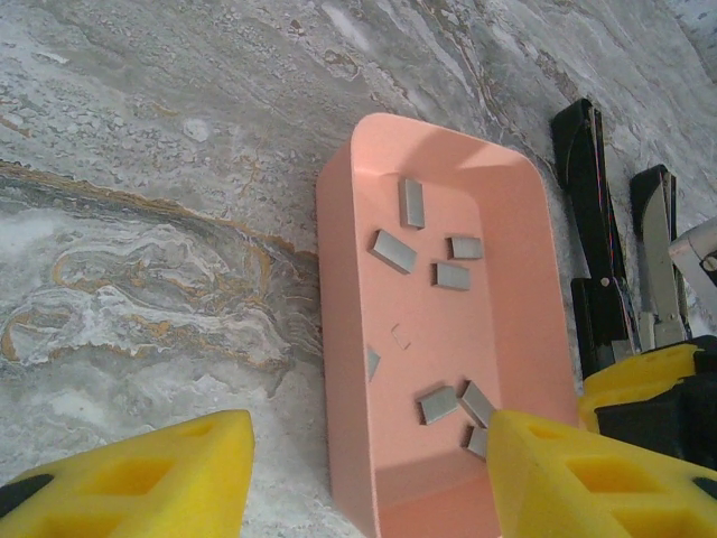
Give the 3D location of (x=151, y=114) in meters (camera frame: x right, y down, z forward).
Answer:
(-0.086, -0.063, 0.177)

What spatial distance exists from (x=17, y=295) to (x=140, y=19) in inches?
4.74

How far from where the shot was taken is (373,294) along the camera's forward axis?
8.65 inches

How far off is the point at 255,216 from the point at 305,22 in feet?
0.371

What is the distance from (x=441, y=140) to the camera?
0.216 meters

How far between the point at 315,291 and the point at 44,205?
0.108 metres

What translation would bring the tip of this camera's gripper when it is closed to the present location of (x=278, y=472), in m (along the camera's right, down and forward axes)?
(-0.036, 0.048, 0.086)

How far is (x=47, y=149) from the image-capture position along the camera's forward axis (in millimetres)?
154

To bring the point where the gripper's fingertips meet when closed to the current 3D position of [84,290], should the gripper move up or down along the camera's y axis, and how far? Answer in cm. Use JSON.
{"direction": "up", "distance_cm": 2.8}

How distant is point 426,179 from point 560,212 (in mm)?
144

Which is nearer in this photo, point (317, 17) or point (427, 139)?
point (427, 139)

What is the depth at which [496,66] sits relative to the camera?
322mm

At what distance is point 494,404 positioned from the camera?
25.4cm

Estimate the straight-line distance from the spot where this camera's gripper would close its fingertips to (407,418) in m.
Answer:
0.132

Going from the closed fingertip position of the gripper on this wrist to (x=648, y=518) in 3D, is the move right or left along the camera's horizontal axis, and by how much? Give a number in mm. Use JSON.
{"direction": "right", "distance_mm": 36}

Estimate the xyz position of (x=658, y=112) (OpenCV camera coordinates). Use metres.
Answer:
(0.330, -0.176, 0.487)

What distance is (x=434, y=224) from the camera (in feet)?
0.826

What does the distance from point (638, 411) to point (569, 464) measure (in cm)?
15.6

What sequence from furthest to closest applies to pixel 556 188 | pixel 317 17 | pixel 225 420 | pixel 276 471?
pixel 556 188 → pixel 317 17 → pixel 276 471 → pixel 225 420

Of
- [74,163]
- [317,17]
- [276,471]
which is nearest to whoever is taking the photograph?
[74,163]

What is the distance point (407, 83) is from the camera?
0.265 metres

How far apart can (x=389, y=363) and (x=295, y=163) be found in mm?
108

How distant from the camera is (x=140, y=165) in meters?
0.171

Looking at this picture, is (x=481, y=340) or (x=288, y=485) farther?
(x=481, y=340)

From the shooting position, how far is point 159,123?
0.178m

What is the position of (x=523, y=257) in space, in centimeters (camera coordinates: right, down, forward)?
(9.1, -0.7, 25.1)

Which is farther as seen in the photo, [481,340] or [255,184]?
[481,340]
